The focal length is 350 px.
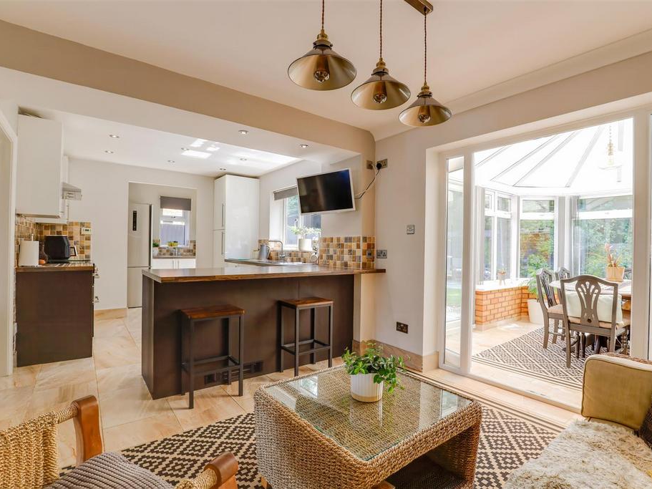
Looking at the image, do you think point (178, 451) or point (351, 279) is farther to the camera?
point (351, 279)

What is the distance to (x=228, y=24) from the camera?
2.10 metres

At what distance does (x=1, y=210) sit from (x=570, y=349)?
17.3 feet

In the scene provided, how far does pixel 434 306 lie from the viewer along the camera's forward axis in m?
3.48

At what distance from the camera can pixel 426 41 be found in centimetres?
221

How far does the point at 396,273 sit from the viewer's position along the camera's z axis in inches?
145

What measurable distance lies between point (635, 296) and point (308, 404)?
224 cm

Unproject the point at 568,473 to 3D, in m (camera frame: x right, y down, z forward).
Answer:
(0.83, 0.78, 1.15)

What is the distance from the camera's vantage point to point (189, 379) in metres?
2.81

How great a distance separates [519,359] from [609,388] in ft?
7.44

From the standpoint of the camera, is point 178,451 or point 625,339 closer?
point 178,451

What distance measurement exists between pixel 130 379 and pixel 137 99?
2333mm

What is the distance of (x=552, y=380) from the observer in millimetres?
3048

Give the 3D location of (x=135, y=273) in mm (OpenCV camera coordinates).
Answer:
(-3365, 519, 6374)

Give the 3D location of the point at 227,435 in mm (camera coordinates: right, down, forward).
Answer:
(-618, 1207, 2240)

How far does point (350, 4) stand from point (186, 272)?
2.34 metres

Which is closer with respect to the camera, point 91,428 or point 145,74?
point 91,428

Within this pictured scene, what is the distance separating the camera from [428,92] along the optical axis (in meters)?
1.78

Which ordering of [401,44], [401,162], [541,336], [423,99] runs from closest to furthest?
1. [423,99]
2. [401,44]
3. [401,162]
4. [541,336]

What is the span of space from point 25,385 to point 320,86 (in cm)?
349

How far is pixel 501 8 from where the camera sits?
1855 millimetres

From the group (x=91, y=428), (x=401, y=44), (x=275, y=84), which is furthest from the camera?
(x=275, y=84)

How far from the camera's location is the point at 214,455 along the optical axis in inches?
81.4
